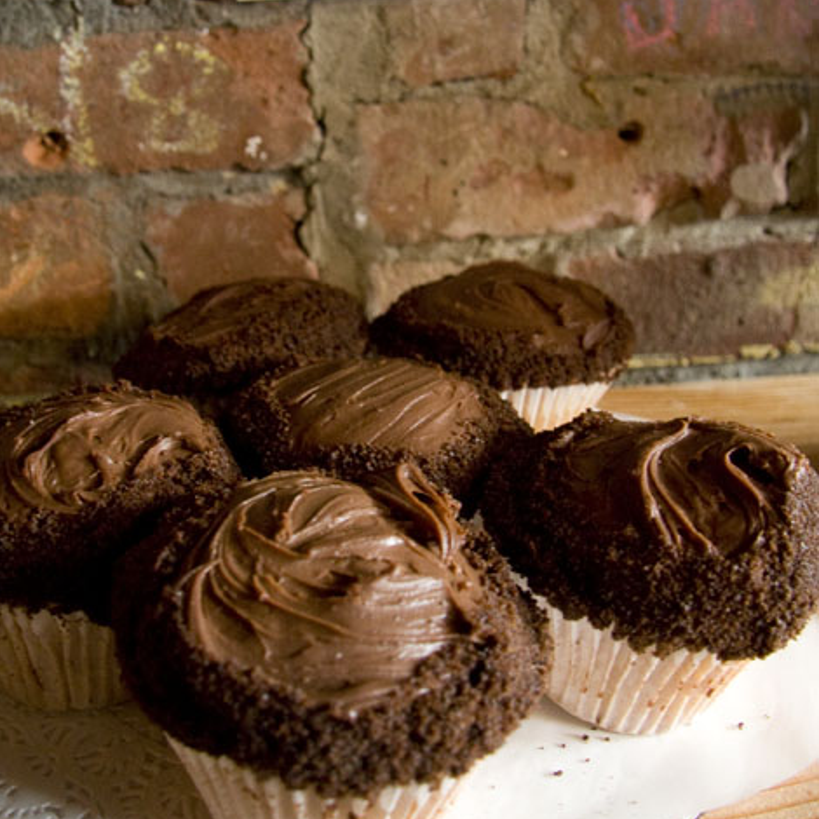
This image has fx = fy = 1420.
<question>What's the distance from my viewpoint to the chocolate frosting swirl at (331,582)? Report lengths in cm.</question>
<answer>Approx. 33.4 cm.</answer>
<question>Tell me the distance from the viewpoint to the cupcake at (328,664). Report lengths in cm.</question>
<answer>Approx. 32.0 cm.</answer>
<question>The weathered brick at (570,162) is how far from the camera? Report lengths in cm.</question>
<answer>Approx. 55.7 cm.</answer>
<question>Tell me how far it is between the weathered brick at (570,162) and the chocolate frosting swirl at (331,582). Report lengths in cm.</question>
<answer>Approx. 27.0 cm.</answer>
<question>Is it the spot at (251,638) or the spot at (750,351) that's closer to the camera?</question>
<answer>The spot at (251,638).</answer>
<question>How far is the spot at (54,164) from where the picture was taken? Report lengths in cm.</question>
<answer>Approx. 52.8 cm.</answer>
